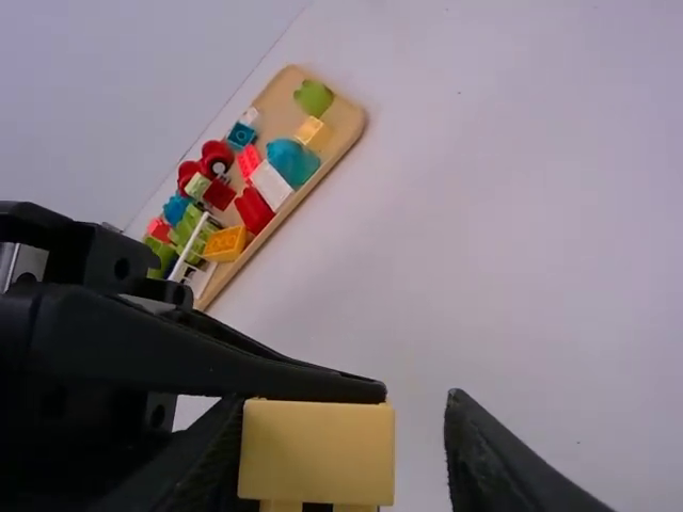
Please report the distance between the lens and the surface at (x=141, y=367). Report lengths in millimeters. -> 90 mm.
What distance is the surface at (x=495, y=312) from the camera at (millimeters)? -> 269 mm.
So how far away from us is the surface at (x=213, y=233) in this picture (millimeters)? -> 506 mm.
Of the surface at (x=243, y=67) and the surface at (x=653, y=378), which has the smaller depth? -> The surface at (x=653, y=378).
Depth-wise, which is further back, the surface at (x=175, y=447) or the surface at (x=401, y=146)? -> The surface at (x=401, y=146).
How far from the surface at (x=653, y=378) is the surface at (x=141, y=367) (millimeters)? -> 230 mm.
